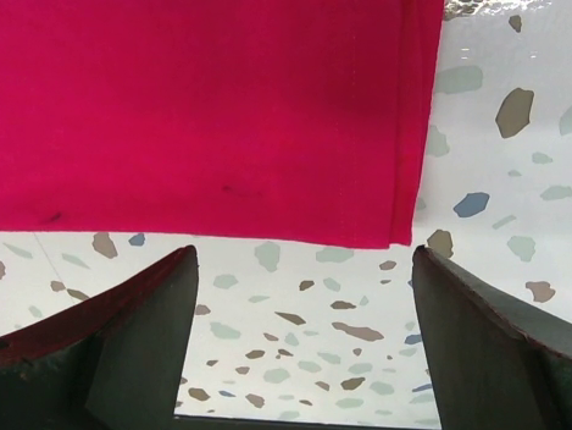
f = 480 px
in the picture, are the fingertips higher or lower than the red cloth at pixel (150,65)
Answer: Lower
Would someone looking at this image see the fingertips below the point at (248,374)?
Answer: No
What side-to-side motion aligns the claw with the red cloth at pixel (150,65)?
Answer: Left 0.055 m
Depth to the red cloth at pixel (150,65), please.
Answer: 0.170 m
